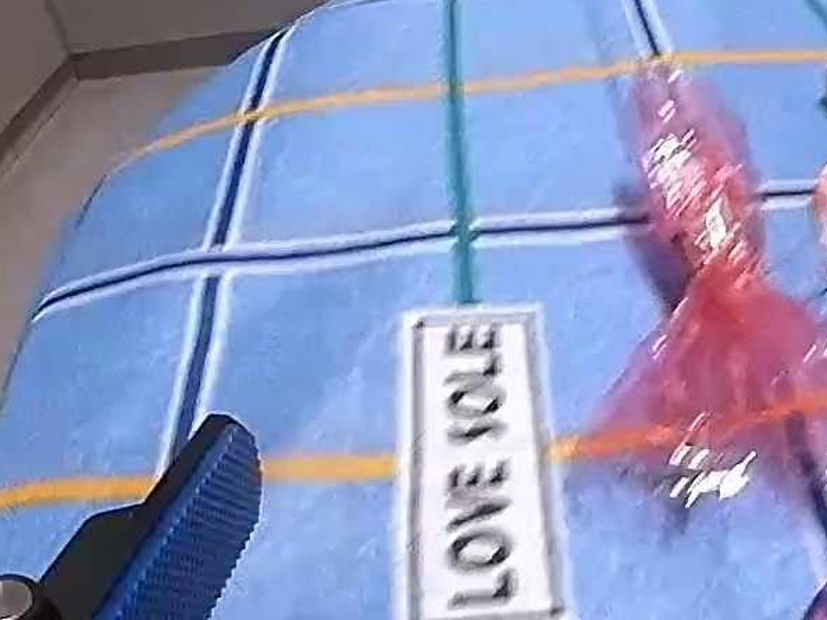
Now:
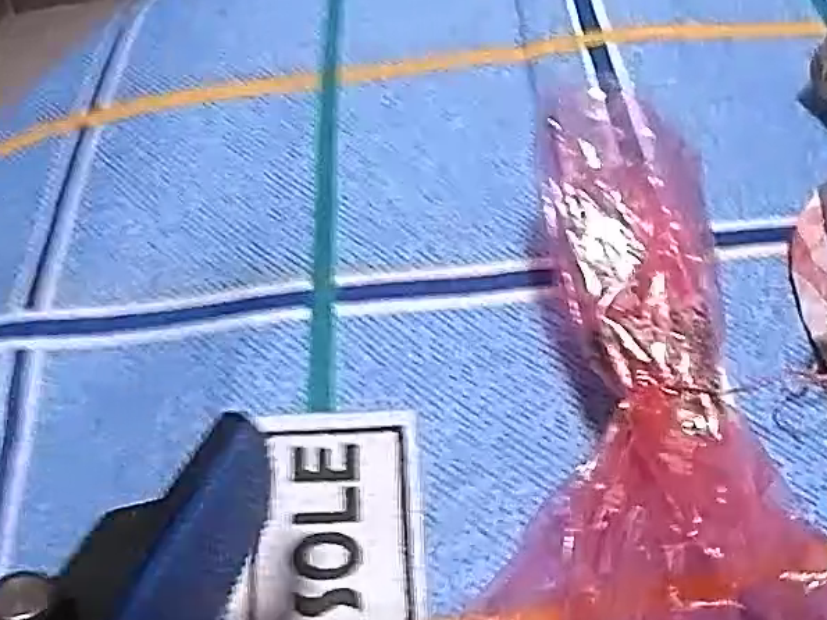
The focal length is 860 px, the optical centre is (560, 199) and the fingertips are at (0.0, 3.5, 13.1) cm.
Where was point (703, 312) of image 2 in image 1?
[752, 222]
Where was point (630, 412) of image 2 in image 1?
[703, 278]
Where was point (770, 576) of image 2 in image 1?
[809, 401]
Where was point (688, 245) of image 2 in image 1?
[739, 176]
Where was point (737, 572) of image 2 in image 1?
[785, 391]
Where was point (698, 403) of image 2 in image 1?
[750, 280]
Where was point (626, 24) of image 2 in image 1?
[684, 50]
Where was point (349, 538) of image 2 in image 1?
[492, 388]
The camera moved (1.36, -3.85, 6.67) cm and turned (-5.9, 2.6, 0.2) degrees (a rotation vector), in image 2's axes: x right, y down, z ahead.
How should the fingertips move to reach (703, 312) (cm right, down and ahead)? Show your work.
In image 1: (752, 222)
Lens distortion: small
With the camera's turn undone = (752, 222) rotated by (5.9, -2.6, -0.2) degrees = (712, 133)
Parallax in y = 133 - 312 = -179 px
Pixels from centre = 133 - 199 = -66 px
Depth = (focal length × move down - pixels from centre × move ahead) / parallax = (860 × (-3.85) - (-66) × 6.67) / (-179) = (-3311 - (-440.22)) / (-179) = -2870.78 / (-179) = 16.0 cm
Right of the camera = (x - centre x) × depth / focal length = (703 - 560) × 16.0 / 860 = 2.7 cm
Down from the camera = (y - centre y) × depth / focal length = (312 - 199) × 16.0 / 860 = 2.1 cm
Offset = (right, down, depth) - fingertips = (2.7, 2.1, 16.0) - (0.0, 3.5, 13.1) = (2.7, -1.4, 2.9) cm
If I closed now, would that point be between the fingertips? no
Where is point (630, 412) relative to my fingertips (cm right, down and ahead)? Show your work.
In image 1: (703, 278)
Lens distortion: small
With the camera's turn undone = (703, 278) rotated by (5.9, -2.6, -0.2) degrees = (663, 189)
Parallax in y = 189 - 412 = -223 px
Pixels from centre = 189 - 199 = -10 px
Depth = (focal length × move down - pixels from centre × move ahead) / parallax = (860 × (-3.85) - (-10) × 6.67) / (-223) = (-3311 - (-66.7)) / (-223) = -3244.3 / (-223) = 14.5 cm
Right of the camera = (x - centre x) × depth / focal length = (630 - 560) × 14.5 / 860 = 1.2 cm
Down from the camera = (y - centre y) × depth / focal length = (412 - 199) × 14.5 / 860 = 3.6 cm
Offset = (right, down, depth) - fingertips = (1.2, 3.6, 14.5) - (0.0, 3.5, 13.1) = (1.2, 0.1, 1.4) cm
If I closed now, would that point be between the fingertips? maybe
